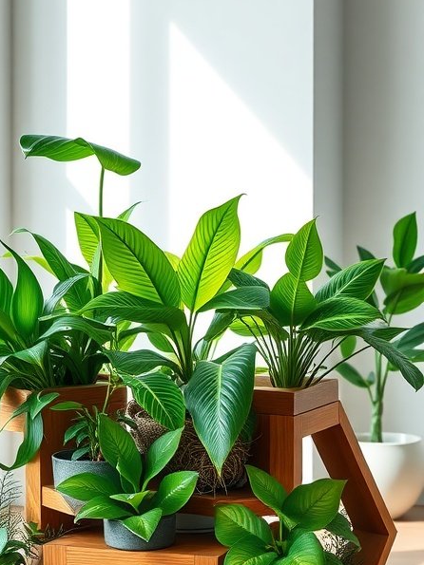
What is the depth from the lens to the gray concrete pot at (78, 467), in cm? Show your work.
Opposite edges: (105, 462), (70, 509)
True size parallel to the image plane ≈ 11.1 cm
Size in pixels = √((105 − 70)² + (509 − 462)²) = 59 px
Focal length ≈ 1160 px
Depth = focal length × true size / size in pixels = 1160 × 11.1 / 59 = 218.2 cm
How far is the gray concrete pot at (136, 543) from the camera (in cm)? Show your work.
Opposite edges: (103, 536), (176, 532)
True size parallel to the image plane ≈ 13.1 cm
Size in pixels = √((176 − 103)² + (536 − 532)²) = 73 px
Depth = focal length × true size / size in pixels = 1160 × 13.1 / 73 = 208.2 cm
